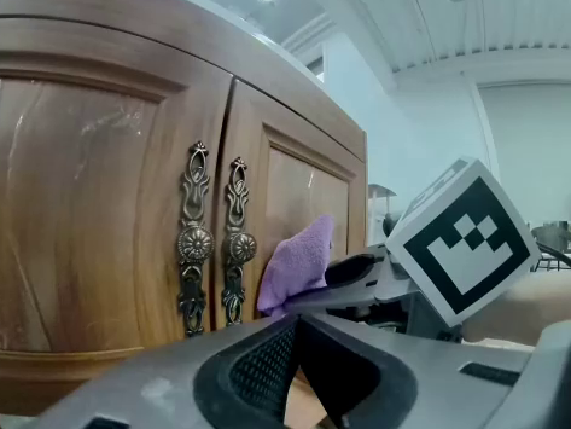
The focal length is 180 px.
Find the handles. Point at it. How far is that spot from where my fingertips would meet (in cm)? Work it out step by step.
Where the fingertips would meet: at (307, 309), depth ≈ 11.0 cm
Handles: at (192, 243), depth ≈ 10.1 cm
Ahead = object depth - fingertip depth = 10.1 - 11.0 = -0.9 cm
Right of the fingertips ≈ -7.0 cm
Down from the fingertips ≈ -4.2 cm
Distance = sqrt(ahead^2 + right^2 + down^2) = sqrt((-0.9)^2 + (-7.0)^2 + (-4.2)^2) = 8.2 cm
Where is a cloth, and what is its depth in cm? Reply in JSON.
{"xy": [297, 264], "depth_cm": 15.7}
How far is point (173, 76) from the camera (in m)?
0.100
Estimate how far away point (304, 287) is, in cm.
15.9
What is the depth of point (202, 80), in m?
0.116
